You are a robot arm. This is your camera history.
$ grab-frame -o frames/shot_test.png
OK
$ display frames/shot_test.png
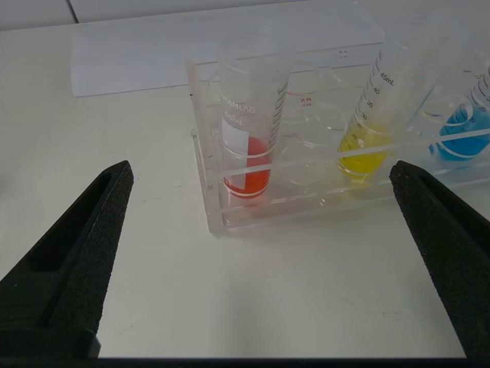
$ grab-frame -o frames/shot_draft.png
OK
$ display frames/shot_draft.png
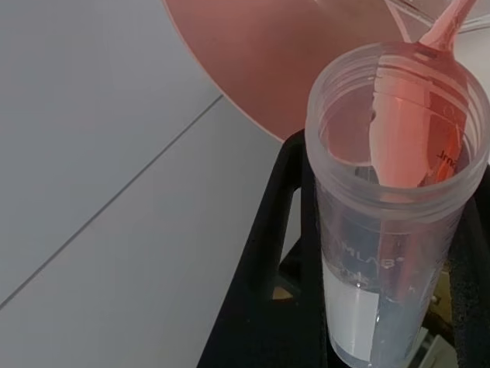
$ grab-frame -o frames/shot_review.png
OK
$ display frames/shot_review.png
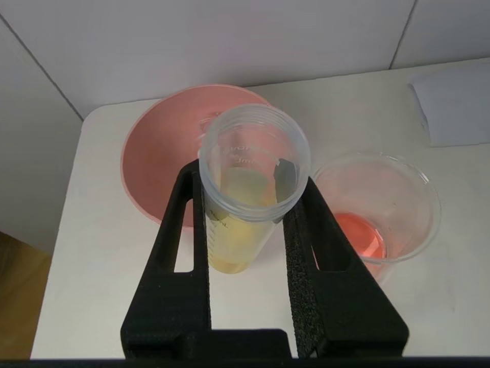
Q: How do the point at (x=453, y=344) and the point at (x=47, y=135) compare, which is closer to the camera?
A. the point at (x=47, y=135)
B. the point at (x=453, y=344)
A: B
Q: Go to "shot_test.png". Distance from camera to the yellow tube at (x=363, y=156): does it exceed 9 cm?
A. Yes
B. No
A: A
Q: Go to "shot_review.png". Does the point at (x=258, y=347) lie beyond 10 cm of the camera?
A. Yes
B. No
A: B
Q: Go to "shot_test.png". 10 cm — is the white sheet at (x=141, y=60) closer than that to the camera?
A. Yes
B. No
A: B
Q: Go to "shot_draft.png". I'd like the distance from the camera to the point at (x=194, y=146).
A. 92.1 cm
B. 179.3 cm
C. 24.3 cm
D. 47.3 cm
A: D
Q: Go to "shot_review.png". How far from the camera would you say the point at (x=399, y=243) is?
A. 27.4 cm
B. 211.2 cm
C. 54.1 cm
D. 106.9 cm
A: A
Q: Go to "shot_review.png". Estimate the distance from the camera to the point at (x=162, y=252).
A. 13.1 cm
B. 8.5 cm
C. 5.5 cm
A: B
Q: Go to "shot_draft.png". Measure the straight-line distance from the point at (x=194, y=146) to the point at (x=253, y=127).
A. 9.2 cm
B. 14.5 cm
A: A
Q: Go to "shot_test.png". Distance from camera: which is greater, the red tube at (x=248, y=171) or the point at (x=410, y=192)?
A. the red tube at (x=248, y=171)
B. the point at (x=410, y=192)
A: A
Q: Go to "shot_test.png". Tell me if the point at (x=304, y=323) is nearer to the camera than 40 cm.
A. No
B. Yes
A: B
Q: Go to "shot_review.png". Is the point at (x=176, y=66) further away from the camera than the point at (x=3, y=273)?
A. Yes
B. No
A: B
